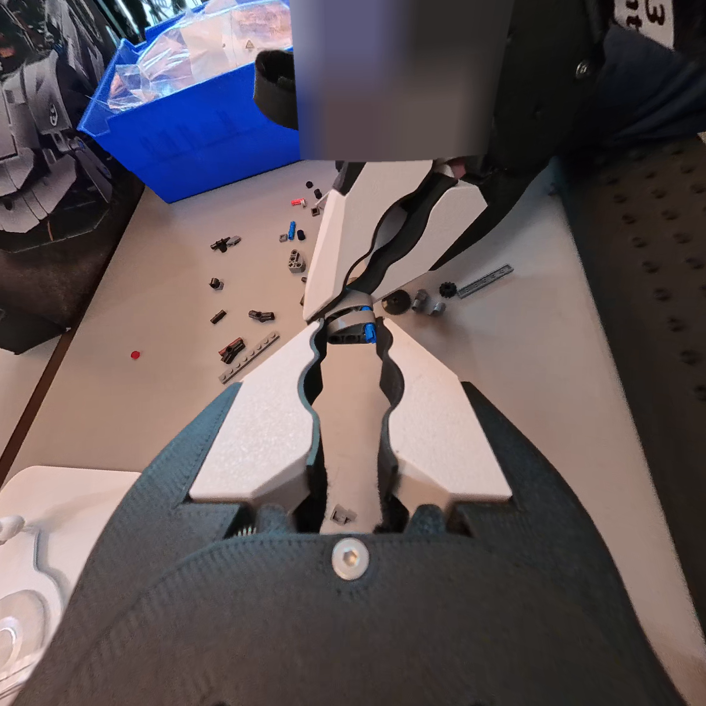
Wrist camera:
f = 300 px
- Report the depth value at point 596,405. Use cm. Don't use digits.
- Nineteen centimetres.
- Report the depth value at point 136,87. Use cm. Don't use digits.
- Twenty-nine centimetres.
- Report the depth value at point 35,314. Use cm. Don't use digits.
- Thirty-one centimetres.
